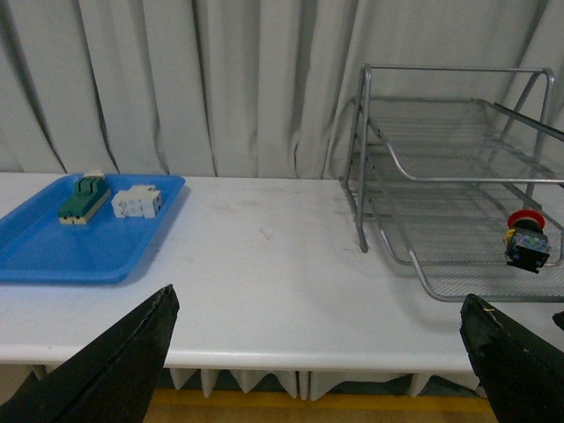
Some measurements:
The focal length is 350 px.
<question>Find the distance between the button near <527, 240> and the camera.</question>
<answer>Approximately 38.8 centimeters.</answer>
<question>right shift needed to reach the button near <527, 240>? Write 1 for yes and 0 for no.</question>
<answer>1</answer>
